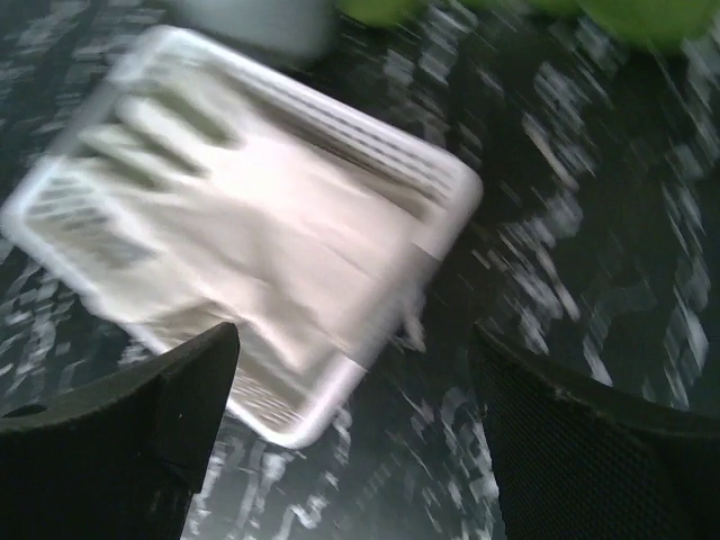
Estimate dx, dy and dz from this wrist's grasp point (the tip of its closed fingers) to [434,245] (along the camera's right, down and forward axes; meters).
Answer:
(0.049, -0.038, 0.130)

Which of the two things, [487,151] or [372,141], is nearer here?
[372,141]

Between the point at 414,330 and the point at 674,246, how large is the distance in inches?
8.07

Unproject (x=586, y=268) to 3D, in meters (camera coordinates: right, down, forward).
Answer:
(0.172, -0.005, 0.335)

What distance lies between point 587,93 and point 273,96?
26.6cm

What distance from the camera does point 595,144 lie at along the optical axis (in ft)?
1.19

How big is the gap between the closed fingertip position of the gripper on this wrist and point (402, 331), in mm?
200

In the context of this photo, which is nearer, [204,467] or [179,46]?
[204,467]

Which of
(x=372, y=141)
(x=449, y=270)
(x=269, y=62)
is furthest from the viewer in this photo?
(x=269, y=62)

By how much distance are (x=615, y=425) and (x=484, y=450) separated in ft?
0.88

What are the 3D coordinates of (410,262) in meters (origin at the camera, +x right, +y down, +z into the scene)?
(0.031, -0.008, 0.282)

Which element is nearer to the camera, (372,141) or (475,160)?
(372,141)

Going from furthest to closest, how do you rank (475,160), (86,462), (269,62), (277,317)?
(269,62) > (475,160) > (277,317) > (86,462)

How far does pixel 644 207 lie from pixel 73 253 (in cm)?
45.8

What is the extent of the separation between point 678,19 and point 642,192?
15.0 centimetres

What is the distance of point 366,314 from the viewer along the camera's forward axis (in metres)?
0.28

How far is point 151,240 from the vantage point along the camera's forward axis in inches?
12.03

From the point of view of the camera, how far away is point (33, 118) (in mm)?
479

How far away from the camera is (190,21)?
39.2 centimetres

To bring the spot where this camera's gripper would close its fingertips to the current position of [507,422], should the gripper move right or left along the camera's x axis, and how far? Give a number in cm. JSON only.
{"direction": "right", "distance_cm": 3.9}

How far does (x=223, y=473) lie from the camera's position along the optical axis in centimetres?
33.6

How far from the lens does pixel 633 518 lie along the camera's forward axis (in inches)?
2.50

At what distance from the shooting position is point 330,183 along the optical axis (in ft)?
1.01

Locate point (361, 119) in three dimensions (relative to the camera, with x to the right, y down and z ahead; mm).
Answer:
(1, -109, 309)

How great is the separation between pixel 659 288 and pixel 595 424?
311 mm

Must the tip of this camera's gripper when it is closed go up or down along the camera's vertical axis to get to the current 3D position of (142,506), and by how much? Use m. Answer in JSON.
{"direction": "down", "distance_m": 0.025}

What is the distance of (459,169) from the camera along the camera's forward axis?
0.943 feet
